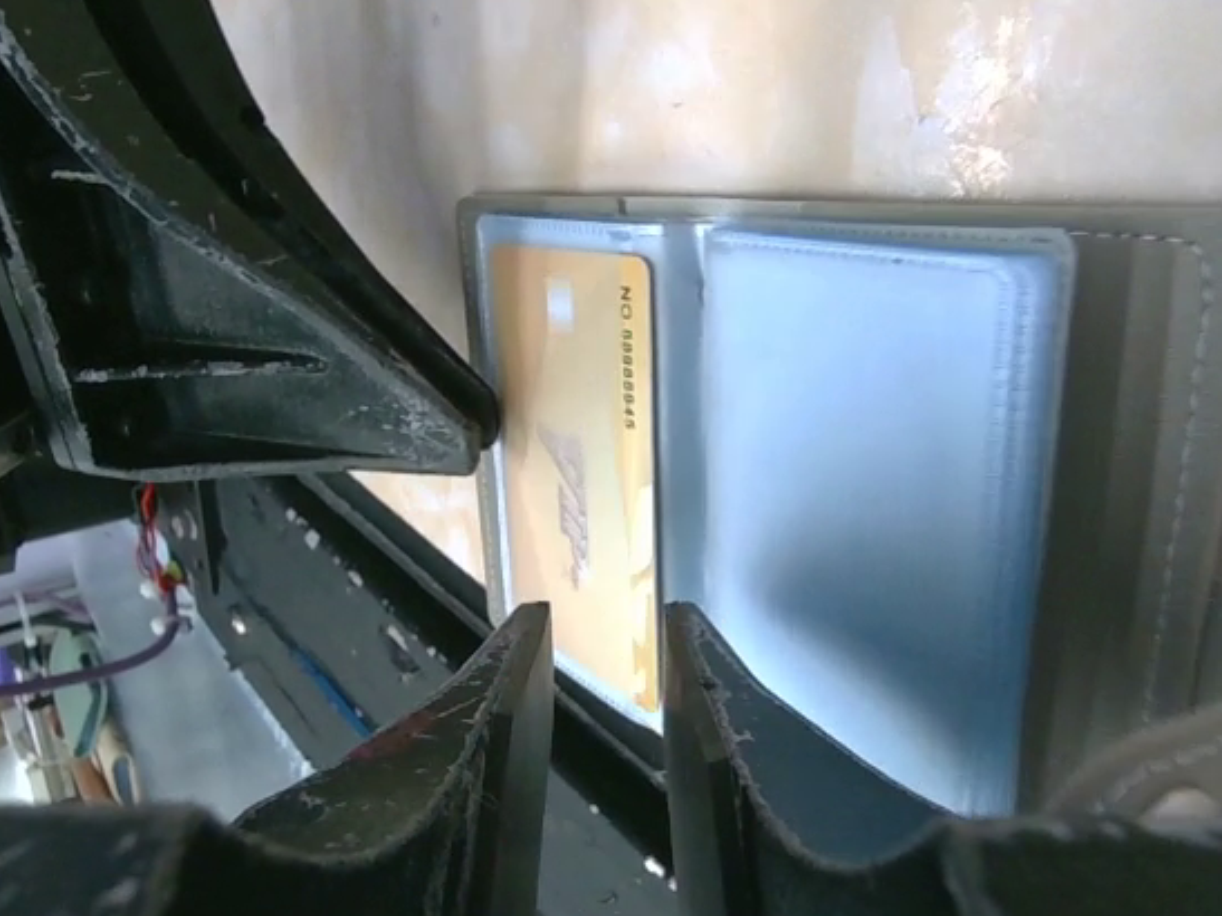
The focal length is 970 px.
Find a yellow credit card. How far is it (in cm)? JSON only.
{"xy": [570, 296], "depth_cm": 17.7}
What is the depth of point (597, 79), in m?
0.173
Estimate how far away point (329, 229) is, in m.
0.197
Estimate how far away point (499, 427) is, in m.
0.208
